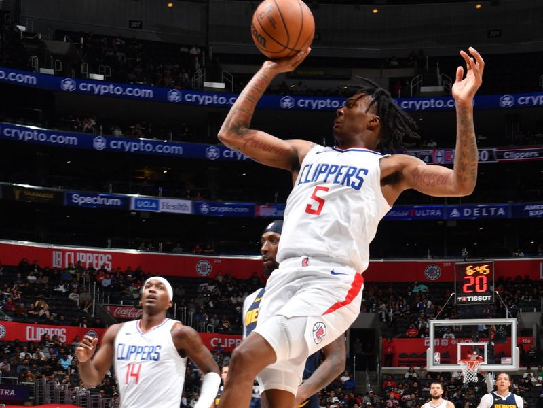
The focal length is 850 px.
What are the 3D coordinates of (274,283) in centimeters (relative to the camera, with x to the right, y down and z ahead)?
(2, 41, 440)

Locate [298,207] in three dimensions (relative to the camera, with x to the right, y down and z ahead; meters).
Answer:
(0.15, 0.02, 4.52)

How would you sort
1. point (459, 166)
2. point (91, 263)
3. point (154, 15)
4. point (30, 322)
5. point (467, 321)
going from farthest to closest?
point (154, 15) > point (91, 263) > point (30, 322) > point (467, 321) > point (459, 166)

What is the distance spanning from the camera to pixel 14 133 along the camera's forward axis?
3303cm

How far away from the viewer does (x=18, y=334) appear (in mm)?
26094

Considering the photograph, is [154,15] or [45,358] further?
[154,15]

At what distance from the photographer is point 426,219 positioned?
3562 cm

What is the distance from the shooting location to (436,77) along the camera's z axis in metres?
38.4

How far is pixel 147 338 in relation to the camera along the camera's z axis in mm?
6812

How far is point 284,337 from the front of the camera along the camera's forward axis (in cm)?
405

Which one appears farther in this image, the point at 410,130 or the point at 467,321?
the point at 467,321

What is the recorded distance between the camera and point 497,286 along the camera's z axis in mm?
32688

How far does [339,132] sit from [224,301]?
28.2 meters

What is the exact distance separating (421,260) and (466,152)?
31.2m

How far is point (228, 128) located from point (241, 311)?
27.1m

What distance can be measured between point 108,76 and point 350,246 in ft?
111

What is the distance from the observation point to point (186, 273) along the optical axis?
34.8 metres

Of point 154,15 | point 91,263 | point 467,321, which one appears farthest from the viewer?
point 154,15

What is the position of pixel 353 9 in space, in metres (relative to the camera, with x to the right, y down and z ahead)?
(3.98, -9.38, 41.12)

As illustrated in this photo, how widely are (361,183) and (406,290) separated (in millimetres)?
30727

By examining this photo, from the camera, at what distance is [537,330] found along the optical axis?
96.9 ft

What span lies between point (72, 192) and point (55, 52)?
6.36 metres

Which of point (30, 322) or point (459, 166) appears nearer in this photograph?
point (459, 166)
